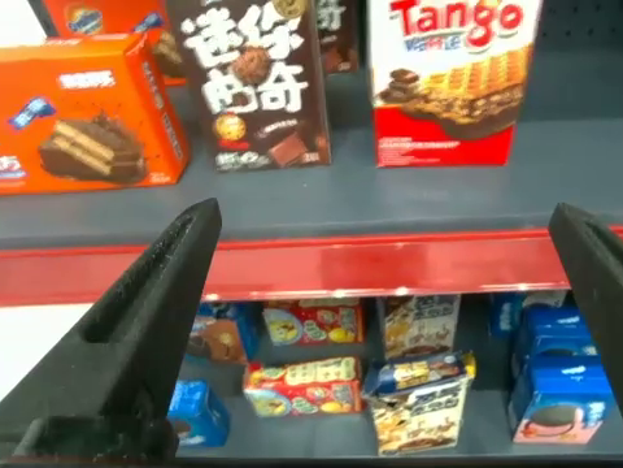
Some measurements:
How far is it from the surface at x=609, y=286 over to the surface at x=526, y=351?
Approximately 49.4 centimetres

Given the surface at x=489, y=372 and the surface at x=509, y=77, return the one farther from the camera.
The surface at x=489, y=372

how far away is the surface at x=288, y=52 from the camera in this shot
Approximately 26.8 centimetres

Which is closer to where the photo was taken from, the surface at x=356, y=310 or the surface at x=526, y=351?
The surface at x=526, y=351

